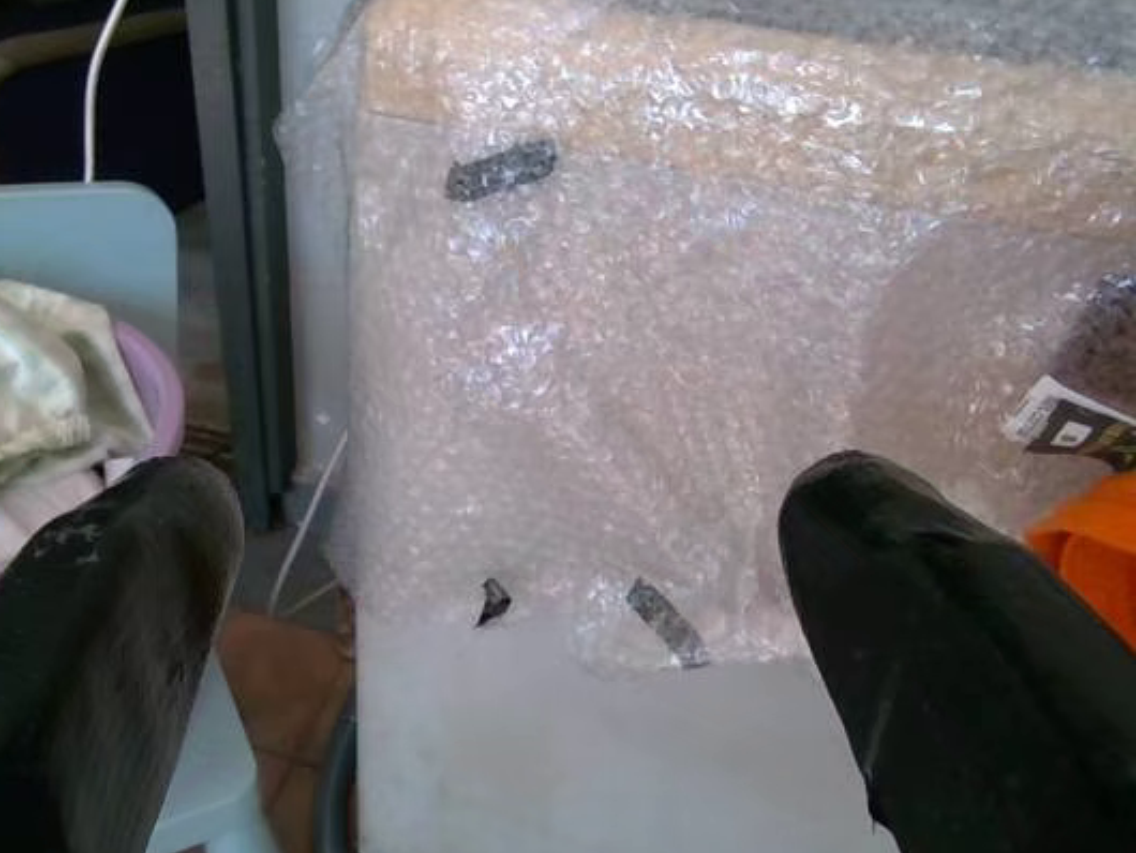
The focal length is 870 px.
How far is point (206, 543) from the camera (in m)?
0.094
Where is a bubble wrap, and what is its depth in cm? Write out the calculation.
Position in the image: (824, 221)
Opposite edges: (350, 309), (1087, 309)
Apparent span = 1087 − 350 = 737 px
True span ≈ 31.9 cm
Distance = focal length × true span / apparent span = 870 × 31.9 / 737 = 37.7 cm
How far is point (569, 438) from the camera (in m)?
0.429
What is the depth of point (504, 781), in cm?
66.1
